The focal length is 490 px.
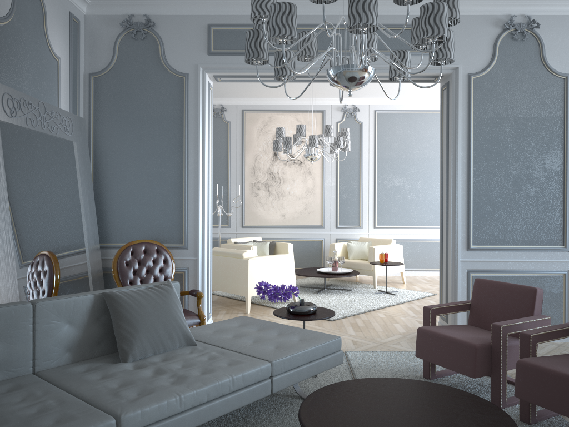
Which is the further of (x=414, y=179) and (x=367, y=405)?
(x=414, y=179)

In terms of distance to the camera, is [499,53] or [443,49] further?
[499,53]

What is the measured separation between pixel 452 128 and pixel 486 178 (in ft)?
1.62

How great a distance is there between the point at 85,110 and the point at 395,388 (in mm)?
3213

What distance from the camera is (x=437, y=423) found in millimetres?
1972

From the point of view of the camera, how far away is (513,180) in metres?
4.02

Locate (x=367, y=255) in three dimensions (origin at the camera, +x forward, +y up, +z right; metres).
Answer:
(7.02, -0.72, 1.18)

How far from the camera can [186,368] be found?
2.21m

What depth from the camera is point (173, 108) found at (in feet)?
13.3

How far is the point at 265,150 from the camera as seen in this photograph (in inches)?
302

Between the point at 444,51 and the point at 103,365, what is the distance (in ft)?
7.00

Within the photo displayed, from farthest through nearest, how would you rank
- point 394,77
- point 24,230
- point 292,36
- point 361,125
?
point 361,125
point 24,230
point 394,77
point 292,36

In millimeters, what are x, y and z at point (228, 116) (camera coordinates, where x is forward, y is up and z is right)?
(7687, 1379, -880)

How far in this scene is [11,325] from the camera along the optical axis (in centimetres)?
210

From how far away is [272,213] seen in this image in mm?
7685

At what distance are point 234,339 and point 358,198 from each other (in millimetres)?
5235

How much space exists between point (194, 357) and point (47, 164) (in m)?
1.76

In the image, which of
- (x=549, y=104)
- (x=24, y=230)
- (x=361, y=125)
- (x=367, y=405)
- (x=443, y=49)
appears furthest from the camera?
(x=361, y=125)

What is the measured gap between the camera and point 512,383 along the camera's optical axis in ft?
9.92

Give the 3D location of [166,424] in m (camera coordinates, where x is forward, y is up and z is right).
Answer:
(1.87, -0.83, -0.45)

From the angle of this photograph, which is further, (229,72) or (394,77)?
(229,72)

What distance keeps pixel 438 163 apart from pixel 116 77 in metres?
5.23

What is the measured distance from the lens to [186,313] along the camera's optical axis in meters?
3.58
